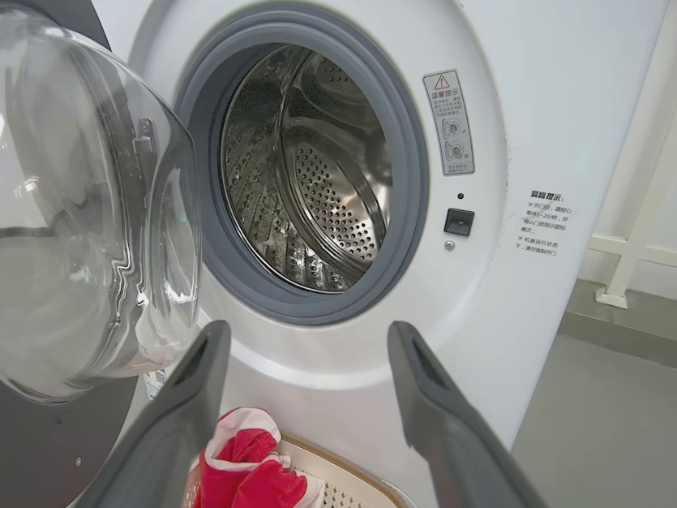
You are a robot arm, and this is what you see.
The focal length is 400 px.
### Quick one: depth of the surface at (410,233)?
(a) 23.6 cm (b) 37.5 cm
b

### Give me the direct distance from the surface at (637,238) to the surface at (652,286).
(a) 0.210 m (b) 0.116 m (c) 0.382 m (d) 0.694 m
a

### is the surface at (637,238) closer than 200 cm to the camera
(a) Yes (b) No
a

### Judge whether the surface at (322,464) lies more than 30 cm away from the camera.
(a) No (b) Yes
b

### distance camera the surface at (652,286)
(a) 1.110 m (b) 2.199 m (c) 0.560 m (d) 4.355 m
a

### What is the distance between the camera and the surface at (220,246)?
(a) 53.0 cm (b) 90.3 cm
a

